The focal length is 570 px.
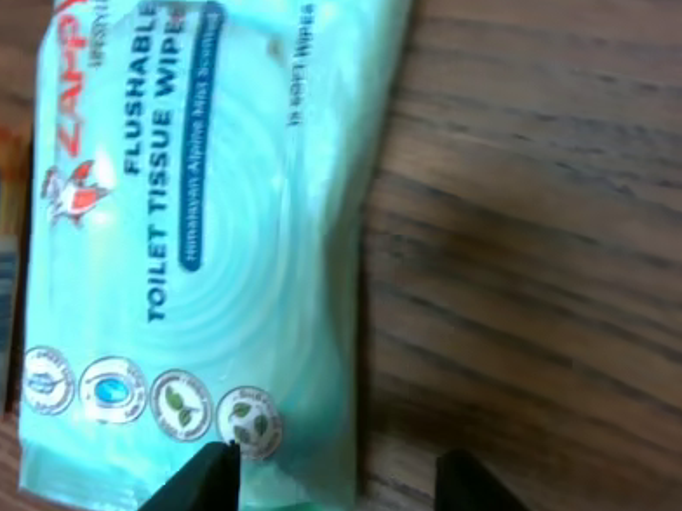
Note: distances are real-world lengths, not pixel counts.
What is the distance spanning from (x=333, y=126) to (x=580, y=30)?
5.4 cm

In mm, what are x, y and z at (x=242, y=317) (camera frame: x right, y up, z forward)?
(-18, -11, 105)

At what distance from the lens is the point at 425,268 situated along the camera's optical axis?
118 mm

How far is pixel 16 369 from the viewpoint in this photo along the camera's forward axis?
0.141 m

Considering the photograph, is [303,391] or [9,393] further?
[9,393]

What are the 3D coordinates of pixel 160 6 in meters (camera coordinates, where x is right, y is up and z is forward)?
(-0.033, 0.046, 0.105)

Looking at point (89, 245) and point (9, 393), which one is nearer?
point (89, 245)

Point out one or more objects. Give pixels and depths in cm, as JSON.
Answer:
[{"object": "wipes pack", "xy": [207, 218], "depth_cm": 10.4}]

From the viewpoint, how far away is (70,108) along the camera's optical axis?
10.9 cm

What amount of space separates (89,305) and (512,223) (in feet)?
0.284

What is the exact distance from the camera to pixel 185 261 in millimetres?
107

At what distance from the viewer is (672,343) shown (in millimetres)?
108

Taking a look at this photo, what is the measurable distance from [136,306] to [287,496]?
47 mm

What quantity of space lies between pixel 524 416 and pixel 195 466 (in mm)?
67

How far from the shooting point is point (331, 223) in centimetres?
10.2

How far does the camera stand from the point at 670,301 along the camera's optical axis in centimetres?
10.8

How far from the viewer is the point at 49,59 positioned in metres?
0.111
